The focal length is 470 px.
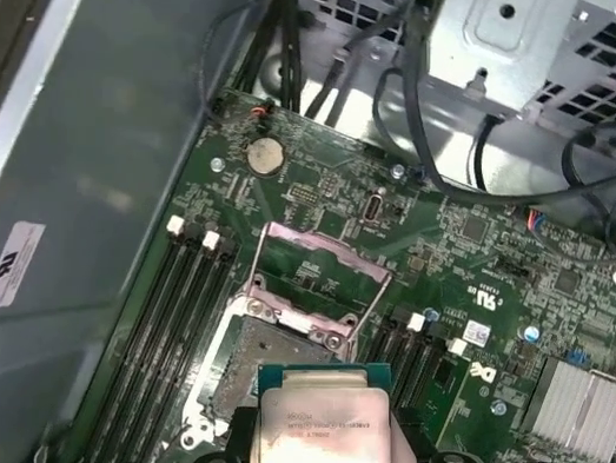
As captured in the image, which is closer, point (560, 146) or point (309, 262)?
point (309, 262)

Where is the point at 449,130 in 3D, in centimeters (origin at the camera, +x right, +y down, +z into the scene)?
(8.4, -6.0, 27.9)

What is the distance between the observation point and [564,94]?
255 mm

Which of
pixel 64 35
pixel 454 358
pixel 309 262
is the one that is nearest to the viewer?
pixel 64 35

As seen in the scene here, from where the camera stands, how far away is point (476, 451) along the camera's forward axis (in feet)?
0.822

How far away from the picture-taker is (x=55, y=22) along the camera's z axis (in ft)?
0.379

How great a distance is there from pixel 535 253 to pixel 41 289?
243mm

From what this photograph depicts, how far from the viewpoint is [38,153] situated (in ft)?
0.434

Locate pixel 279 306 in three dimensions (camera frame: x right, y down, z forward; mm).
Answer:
(-15, 40, 249)

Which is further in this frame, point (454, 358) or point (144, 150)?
point (454, 358)

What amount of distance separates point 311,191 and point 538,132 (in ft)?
0.462

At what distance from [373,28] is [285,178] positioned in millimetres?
97

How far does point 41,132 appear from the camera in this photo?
12.7cm

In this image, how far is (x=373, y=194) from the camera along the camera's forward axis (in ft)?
0.818

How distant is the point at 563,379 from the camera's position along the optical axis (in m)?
0.244

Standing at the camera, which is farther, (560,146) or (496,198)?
(560,146)

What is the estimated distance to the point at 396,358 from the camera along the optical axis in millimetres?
251

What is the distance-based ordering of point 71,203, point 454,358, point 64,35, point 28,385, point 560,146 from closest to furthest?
point 64,35
point 71,203
point 28,385
point 454,358
point 560,146

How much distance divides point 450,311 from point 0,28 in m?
0.230

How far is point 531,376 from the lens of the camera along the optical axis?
254 millimetres

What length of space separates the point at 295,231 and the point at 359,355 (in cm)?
7.7

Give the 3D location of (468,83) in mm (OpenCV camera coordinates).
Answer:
(62, -58, 184)

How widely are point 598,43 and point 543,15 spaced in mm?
42
